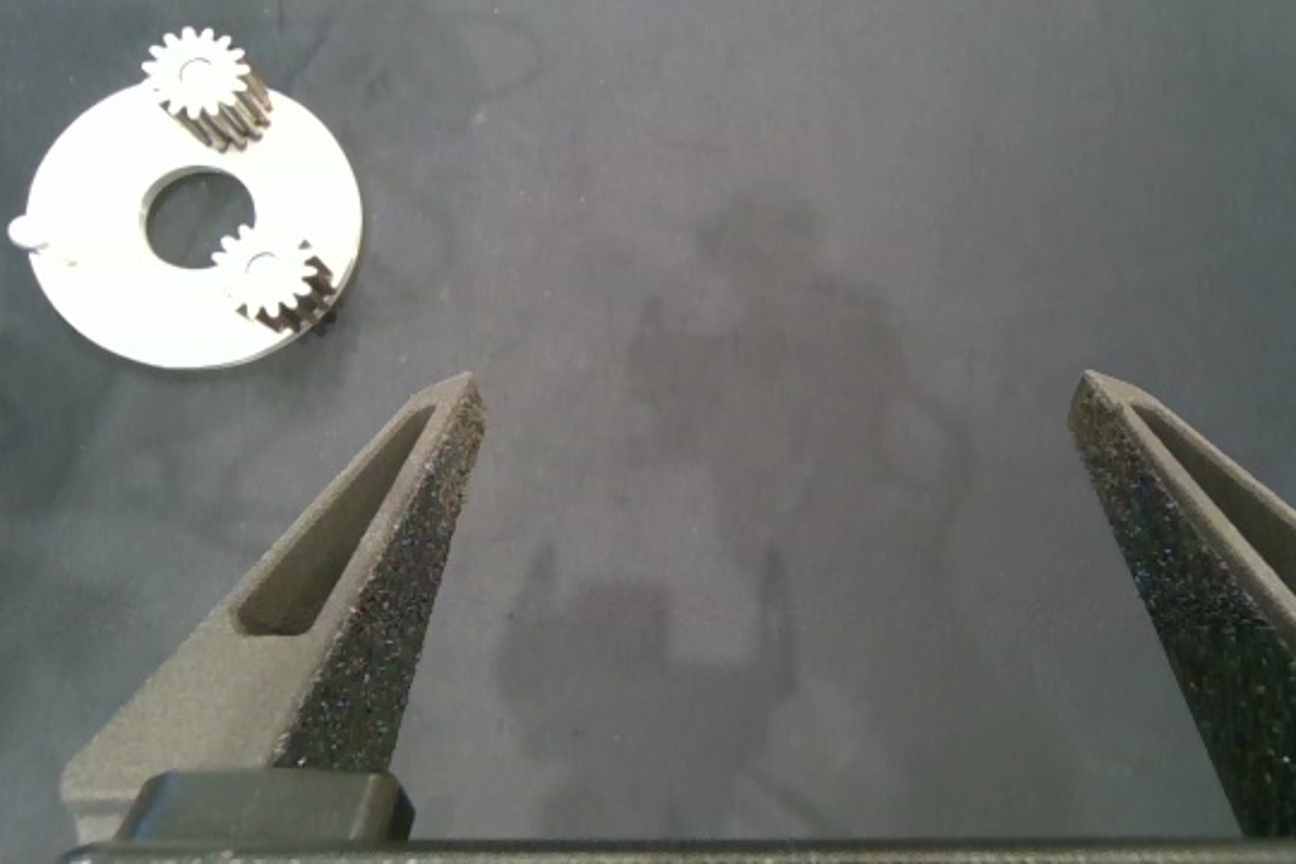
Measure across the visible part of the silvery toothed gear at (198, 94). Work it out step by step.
True span ≈ 3.7 cm
Edges: (169, 112), (247, 65)
Span in the image = √((247 - 169)² + (112 - 65)²) = 91 px
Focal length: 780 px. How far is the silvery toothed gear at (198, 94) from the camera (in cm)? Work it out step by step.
Distance from the camera = focal length × true span / span in the image = 780 × 3.7 / 91 = 31.7 cm
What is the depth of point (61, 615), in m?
0.320
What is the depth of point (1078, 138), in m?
0.412
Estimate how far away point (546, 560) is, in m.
0.347
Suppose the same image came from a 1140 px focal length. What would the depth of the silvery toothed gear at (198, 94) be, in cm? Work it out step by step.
Distance from the camera = focal length × true span / span in the image = 1140 × 3.7 / 91 = 46.4 cm
